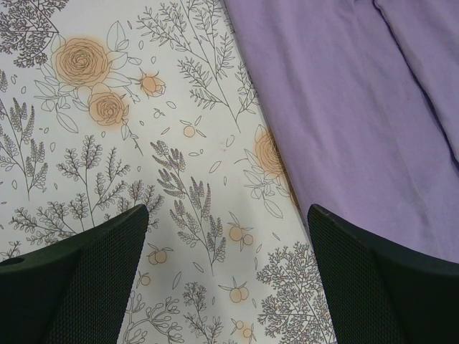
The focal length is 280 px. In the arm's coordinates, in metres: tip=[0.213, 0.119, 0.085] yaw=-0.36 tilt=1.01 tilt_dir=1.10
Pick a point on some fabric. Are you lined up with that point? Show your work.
Fabric: at (357, 129)
Going straight down, the gripper lands at: (211, 211)
Offset right in the image ~ 0.124 m
Offset up in the image ~ 0.070 m
Image right, in the arm's axes = (cos(yaw), sin(yaw)) = (cos(-0.36), sin(-0.36)) = (0.936, -0.352)
Image up, in the arm's axes = (-sin(yaw), cos(yaw)) = (0.352, 0.936)
Move = offset right * image right + offset up * image up = 0.124 * (0.936, -0.352) + 0.070 * (0.352, 0.936) = (0.141, 0.022) m
Target = tip + move = (0.213, 0.119) + (0.141, 0.022) = (0.354, 0.141) m
Distance to move = sqrt(0.141**2 + 0.022**2) = 0.143 m
Lined up (within 0.02 m)? 0.143 >= 0.02, so no
